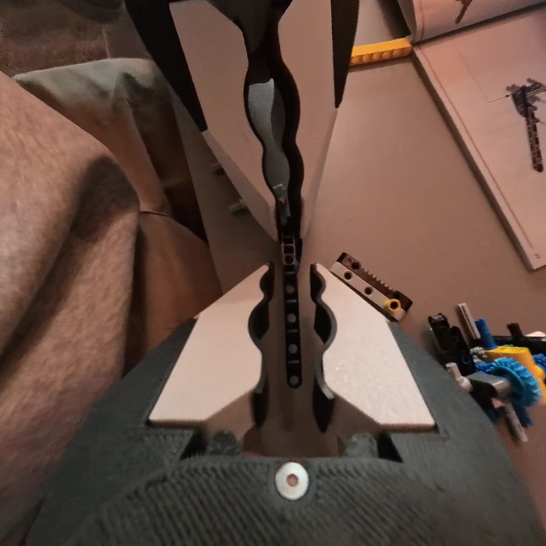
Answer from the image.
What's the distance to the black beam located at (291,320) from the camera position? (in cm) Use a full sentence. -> The distance between the lens and the black beam located at (291,320) is 14.4cm.
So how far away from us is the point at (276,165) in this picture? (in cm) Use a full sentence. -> The distance between the camera and the point at (276,165) comes out to 20.0cm.
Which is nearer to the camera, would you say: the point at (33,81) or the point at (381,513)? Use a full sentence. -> Of the point at (381,513) and the point at (33,81), the one nearer the lens is the point at (381,513).
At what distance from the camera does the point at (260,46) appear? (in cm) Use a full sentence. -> From the viewpoint of this photo, the point at (260,46) is 15.4cm away.
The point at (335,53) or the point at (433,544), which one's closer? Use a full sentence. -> Between the point at (433,544) and the point at (335,53), the lens is nearest to the point at (433,544).
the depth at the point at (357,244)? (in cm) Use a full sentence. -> From the lens, the point at (357,244) is about 18.5cm away.
